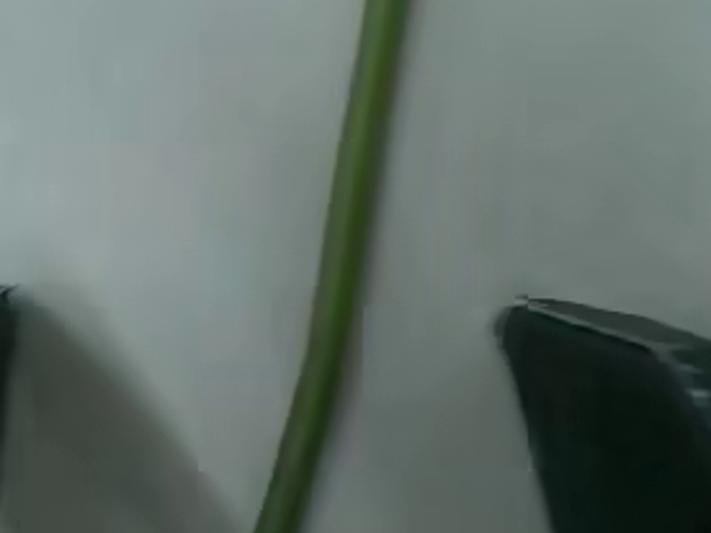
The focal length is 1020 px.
How far back from the lens is the spot at (x=274, y=57)?
about 0.107 m
How far back from the lens is the spot at (x=547, y=9)?
about 0.110 m
How far back from the lens is the spot at (x=16, y=158)?
about 0.104 m
How far back from the lens is the spot at (x=91, y=227)?
about 0.103 m
How far back from the lens is the spot at (x=459, y=238)?
about 0.107 m
